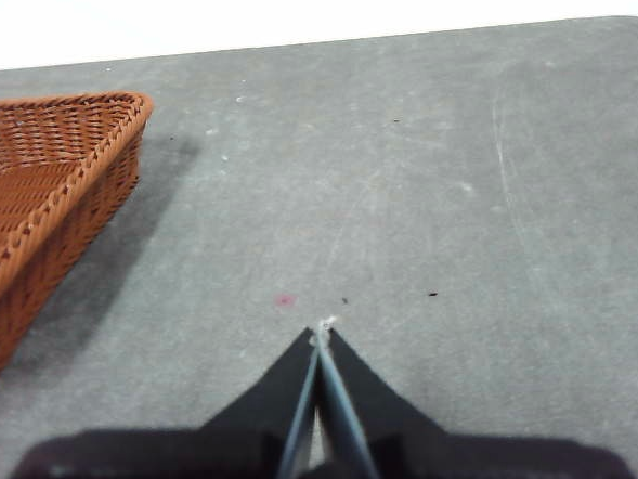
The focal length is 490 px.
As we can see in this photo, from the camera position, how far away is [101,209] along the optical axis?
0.348 m

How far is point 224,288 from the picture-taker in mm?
307

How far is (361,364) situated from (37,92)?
2.173ft

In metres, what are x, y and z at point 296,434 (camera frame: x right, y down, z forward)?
(-0.004, 0.034, 0.084)

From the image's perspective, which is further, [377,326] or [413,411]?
[377,326]

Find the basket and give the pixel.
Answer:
[46, 192]

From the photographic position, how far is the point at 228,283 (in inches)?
12.27

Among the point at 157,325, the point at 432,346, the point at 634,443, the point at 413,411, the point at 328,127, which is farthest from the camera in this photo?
the point at 328,127

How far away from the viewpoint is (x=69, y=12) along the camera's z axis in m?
0.665

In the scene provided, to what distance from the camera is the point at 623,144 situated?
0.398 meters

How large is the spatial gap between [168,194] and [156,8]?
0.389m

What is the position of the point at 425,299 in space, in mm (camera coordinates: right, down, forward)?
(63, 36, 287)

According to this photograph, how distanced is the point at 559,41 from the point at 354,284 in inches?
19.13

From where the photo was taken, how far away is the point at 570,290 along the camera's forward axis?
28.1cm

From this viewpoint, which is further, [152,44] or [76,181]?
[152,44]

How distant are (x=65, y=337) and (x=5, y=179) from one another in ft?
0.717

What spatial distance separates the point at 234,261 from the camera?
12.89 inches

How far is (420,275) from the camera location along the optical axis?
303mm
